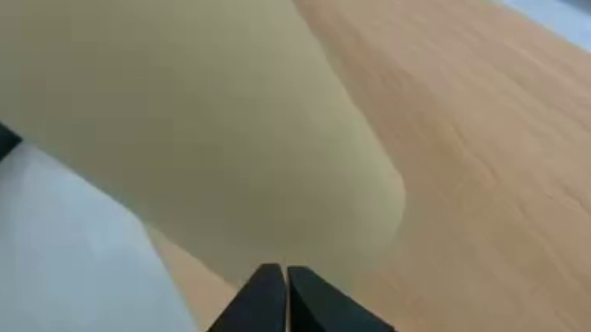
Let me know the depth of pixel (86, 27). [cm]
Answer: 10.0 centimeters
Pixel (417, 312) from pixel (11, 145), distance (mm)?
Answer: 526 millimeters
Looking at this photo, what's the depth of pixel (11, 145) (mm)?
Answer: 561 millimeters
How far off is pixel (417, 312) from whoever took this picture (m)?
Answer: 0.192 meters
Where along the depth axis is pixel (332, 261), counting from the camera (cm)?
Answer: 18.2 centimeters
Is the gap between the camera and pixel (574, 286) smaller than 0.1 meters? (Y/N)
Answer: N
